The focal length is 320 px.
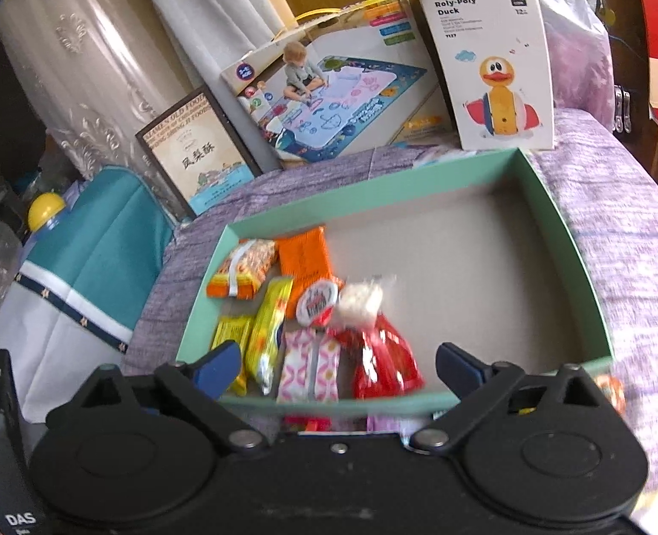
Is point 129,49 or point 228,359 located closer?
point 228,359

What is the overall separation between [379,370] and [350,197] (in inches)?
7.84

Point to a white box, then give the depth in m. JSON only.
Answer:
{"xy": [492, 64], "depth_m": 0.278}

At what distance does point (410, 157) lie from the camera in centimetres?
43.2

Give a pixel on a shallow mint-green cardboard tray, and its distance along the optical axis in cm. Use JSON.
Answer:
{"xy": [577, 262], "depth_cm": 18.2}

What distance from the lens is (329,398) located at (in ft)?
0.814

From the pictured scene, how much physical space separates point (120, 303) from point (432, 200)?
545mm

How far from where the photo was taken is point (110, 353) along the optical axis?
1.502 feet

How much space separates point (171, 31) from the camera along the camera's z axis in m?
0.370

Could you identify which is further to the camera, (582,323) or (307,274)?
(307,274)

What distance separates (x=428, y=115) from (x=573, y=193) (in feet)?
0.813

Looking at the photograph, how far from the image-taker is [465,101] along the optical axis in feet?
1.093

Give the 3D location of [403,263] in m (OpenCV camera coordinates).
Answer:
(0.075, -0.004, 0.315)

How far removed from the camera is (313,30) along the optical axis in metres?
0.349

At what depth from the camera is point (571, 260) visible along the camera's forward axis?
0.192m

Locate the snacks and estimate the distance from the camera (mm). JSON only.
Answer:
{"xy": [316, 303], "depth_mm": 290}

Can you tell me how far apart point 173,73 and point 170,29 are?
0.419 feet

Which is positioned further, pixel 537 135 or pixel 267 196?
pixel 267 196

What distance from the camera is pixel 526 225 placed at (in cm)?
27.2

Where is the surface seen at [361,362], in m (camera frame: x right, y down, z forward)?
(0.025, 0.075, 0.243)
